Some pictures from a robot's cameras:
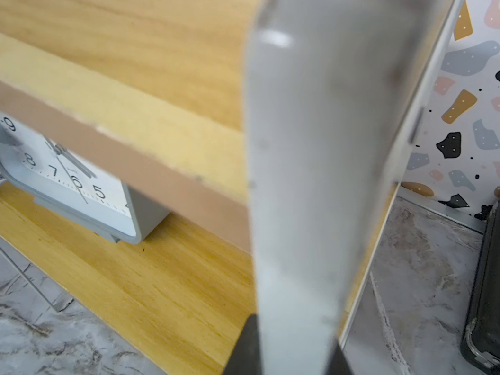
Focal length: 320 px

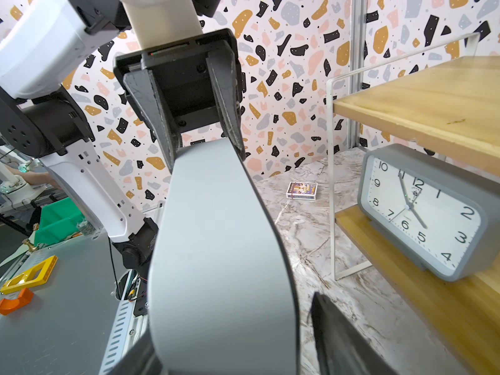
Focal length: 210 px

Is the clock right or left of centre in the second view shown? right
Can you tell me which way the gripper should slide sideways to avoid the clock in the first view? right
